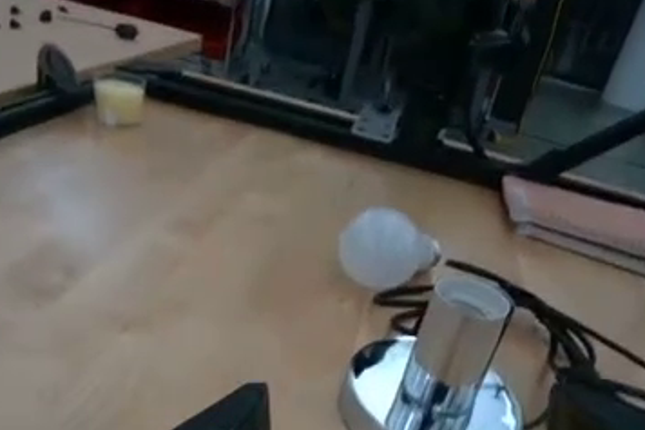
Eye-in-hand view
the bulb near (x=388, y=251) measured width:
6 cm
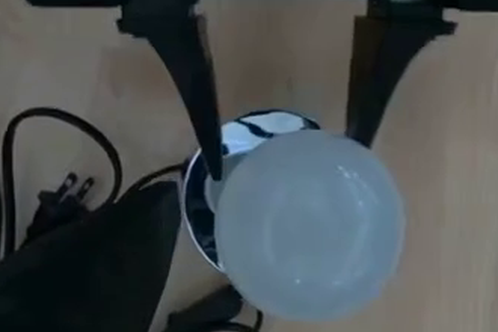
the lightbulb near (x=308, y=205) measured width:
6 cm
